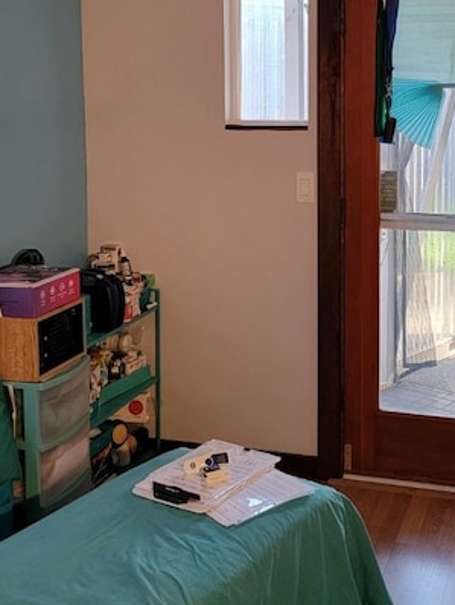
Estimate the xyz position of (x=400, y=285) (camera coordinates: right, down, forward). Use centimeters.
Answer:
(69, -7, 310)

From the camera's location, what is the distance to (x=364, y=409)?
3253 millimetres

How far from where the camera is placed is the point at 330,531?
1944 millimetres

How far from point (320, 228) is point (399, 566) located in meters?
1.23

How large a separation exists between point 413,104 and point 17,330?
5.32ft

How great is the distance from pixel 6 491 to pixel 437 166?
1.84 meters

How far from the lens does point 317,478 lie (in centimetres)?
335

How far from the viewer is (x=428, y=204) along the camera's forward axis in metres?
2.97

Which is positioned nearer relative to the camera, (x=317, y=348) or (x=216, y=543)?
(x=216, y=543)

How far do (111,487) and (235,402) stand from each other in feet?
4.49

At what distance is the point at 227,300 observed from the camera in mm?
3371

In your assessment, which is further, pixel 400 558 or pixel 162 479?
pixel 400 558

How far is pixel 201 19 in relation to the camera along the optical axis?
3120 millimetres

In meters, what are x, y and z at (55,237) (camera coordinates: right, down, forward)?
(-0.70, -0.28, 3.33)

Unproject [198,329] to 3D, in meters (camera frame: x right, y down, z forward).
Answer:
(-0.12, 0.10, 3.46)

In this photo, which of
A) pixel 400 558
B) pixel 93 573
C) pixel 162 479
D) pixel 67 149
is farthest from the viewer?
pixel 67 149

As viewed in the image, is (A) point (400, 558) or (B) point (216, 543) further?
(A) point (400, 558)

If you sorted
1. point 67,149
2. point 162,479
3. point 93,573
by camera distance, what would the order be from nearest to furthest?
point 93,573 → point 162,479 → point 67,149

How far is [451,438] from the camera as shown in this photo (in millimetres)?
3132

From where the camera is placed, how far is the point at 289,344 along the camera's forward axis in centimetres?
329

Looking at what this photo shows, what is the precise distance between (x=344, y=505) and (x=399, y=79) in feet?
5.34

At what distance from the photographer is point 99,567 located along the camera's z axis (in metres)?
1.77

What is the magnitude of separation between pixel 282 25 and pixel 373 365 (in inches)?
56.6
